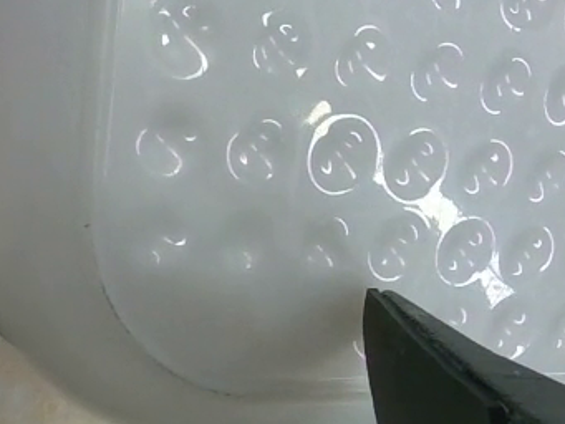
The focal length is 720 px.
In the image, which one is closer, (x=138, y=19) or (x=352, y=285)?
(x=138, y=19)

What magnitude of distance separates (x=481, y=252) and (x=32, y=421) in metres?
0.18

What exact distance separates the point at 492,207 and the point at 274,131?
0.06 metres

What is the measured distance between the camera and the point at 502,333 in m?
0.18

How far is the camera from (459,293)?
0.17 metres

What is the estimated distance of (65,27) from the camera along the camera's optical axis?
11.3 cm

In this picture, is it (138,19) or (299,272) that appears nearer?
(138,19)

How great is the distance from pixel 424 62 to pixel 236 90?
0.04 metres

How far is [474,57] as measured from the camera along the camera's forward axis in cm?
16.0

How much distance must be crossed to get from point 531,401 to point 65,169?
0.255 feet

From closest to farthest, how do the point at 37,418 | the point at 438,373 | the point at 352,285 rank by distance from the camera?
1. the point at 438,373
2. the point at 352,285
3. the point at 37,418

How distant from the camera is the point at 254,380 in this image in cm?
14.4

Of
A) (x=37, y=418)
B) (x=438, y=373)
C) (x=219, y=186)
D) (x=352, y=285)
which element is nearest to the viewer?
(x=438, y=373)

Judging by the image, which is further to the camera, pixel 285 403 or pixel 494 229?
pixel 494 229

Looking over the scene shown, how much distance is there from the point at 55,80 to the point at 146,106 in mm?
16

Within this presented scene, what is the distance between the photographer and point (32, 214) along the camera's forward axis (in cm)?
12.0

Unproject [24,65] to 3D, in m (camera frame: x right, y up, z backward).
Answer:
(-0.043, 0.024, -0.114)

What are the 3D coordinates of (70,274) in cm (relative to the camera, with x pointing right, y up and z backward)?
(-3.8, -1.1, -12.3)

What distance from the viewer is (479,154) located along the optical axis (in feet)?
0.54

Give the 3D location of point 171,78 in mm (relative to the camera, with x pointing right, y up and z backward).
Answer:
(-19, 23, -123)

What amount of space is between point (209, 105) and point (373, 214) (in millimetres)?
44

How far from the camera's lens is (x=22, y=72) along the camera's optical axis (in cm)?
11.4

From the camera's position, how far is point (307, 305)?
14.8cm
